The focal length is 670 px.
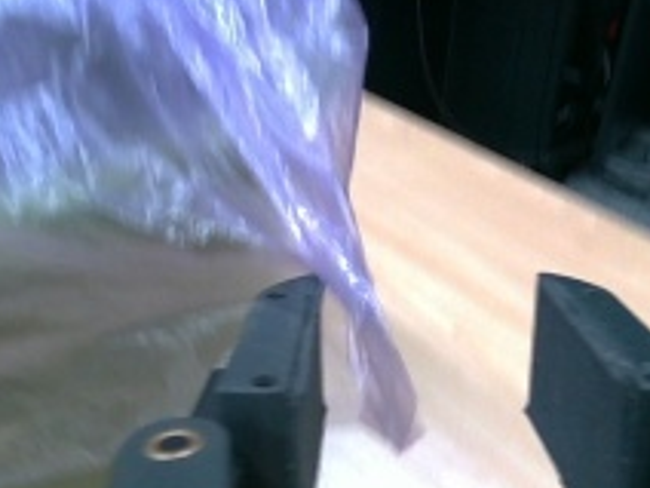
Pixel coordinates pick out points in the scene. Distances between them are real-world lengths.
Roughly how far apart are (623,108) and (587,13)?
0.800ft

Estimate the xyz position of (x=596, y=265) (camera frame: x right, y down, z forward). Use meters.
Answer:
(0.178, 0.014, 0.424)

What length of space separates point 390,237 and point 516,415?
0.163 metres

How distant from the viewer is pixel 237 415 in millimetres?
72

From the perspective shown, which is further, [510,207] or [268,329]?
[510,207]

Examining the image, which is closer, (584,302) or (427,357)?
(584,302)

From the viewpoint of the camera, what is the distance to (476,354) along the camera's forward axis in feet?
1.167

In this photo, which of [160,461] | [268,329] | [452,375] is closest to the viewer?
[160,461]

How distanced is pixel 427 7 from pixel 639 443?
160.2cm

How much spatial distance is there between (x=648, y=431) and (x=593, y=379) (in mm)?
10

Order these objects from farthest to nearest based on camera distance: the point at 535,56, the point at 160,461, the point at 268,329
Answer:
the point at 535,56 > the point at 268,329 > the point at 160,461

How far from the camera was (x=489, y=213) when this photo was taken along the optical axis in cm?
47.4

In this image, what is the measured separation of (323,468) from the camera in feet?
0.974

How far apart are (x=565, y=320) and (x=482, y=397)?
26.0 cm

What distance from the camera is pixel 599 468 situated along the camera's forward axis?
0.249ft

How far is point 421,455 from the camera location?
0.302 m

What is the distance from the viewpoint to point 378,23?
5.107 feet

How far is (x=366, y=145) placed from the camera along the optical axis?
561 mm

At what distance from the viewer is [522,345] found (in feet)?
1.190

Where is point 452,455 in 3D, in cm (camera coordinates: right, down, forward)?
(5.9, 9.8, 30.2)

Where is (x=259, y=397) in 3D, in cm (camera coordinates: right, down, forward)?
(-0.7, 1.6, 7.1)

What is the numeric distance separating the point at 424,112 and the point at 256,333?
168.2 cm

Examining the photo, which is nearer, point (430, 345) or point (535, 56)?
point (430, 345)
